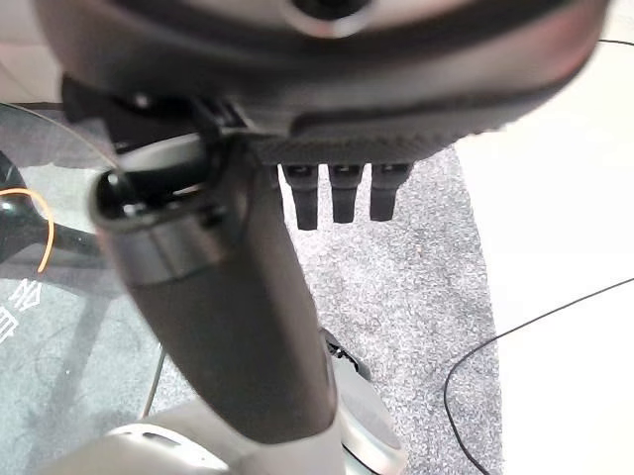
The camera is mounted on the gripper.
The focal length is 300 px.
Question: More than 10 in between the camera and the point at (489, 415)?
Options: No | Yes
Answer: Yes

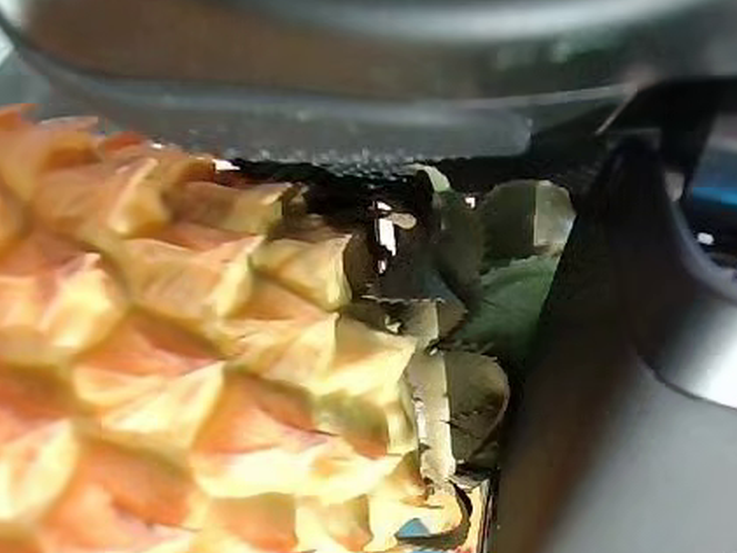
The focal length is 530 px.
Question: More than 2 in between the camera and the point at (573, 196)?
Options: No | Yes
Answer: Yes

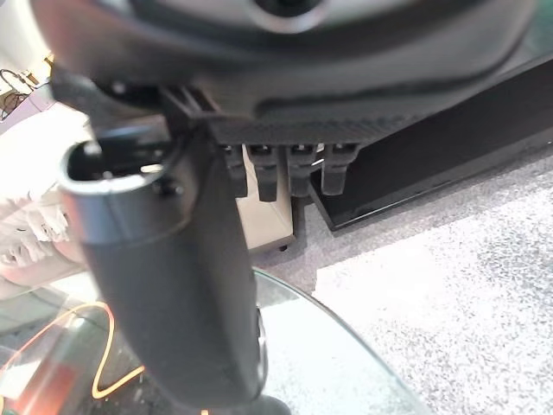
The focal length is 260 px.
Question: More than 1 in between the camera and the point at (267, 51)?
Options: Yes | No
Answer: Yes

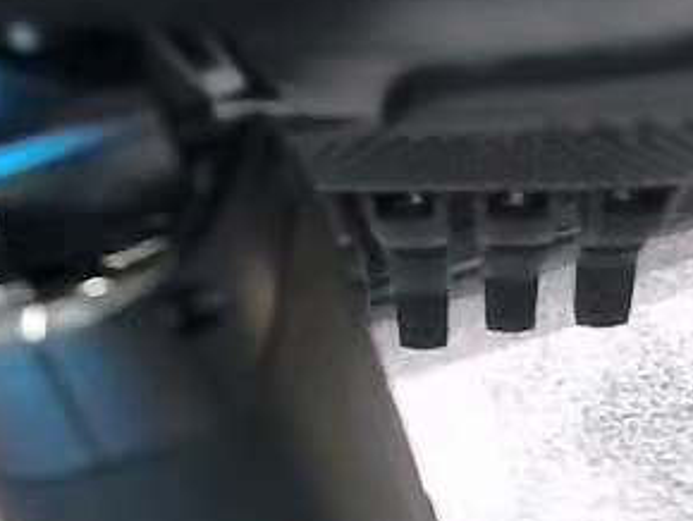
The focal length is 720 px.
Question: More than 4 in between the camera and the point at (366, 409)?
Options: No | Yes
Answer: No

